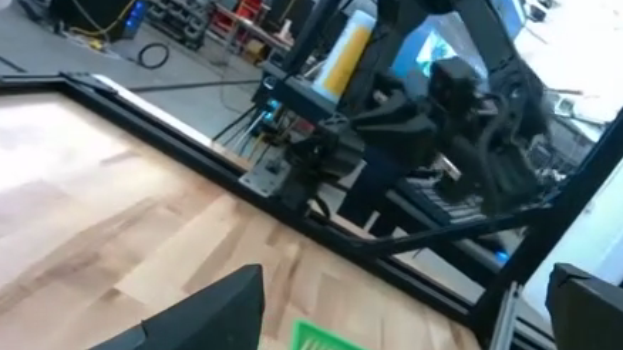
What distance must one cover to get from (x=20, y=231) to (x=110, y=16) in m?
4.167

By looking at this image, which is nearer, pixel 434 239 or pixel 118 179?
pixel 118 179

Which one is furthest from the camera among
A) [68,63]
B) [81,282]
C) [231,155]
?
[68,63]

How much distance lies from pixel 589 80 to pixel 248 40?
3.441 meters

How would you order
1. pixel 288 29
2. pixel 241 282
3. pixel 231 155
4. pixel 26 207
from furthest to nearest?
pixel 288 29
pixel 231 155
pixel 26 207
pixel 241 282

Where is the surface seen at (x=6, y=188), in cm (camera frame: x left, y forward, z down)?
(27.0, 44.3, 1.3)

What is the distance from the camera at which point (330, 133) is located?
65.8 cm

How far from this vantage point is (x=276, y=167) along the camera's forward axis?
76.4 centimetres

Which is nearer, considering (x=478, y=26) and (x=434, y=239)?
(x=478, y=26)

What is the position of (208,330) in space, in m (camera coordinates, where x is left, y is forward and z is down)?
(0.017, 0.077, 0.026)

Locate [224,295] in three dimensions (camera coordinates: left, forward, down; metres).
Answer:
(0.016, 0.088, 0.023)

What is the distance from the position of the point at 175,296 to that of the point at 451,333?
1.400 ft

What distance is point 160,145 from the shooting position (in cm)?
70.6

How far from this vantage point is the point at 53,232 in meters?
0.419

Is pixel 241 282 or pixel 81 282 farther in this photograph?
pixel 81 282

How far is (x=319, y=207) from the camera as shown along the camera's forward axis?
76.1cm

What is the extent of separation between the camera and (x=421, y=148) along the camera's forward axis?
1.598 feet

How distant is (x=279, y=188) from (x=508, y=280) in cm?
38.9

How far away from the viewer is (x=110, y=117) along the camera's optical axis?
707mm

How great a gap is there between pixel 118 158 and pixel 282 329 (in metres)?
0.315

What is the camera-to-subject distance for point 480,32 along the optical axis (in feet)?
1.835

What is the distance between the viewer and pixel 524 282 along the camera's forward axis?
68.2cm

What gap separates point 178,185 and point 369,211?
50.3 centimetres
